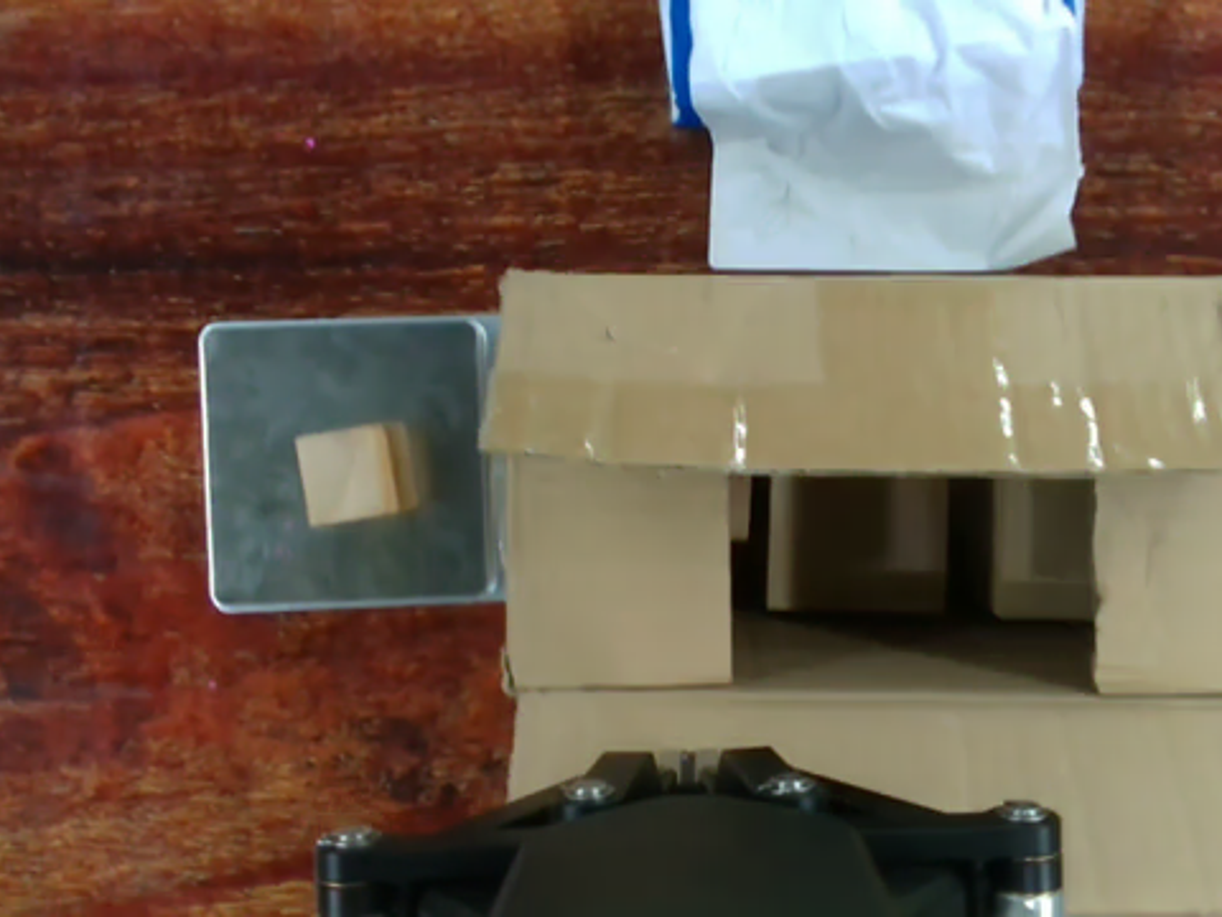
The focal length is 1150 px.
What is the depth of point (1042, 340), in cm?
29.2
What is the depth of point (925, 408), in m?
0.282
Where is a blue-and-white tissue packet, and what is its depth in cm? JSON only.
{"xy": [882, 105], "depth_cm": 40.0}
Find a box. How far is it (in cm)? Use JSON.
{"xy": [1029, 447], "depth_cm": 27.6}
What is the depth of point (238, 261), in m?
0.439
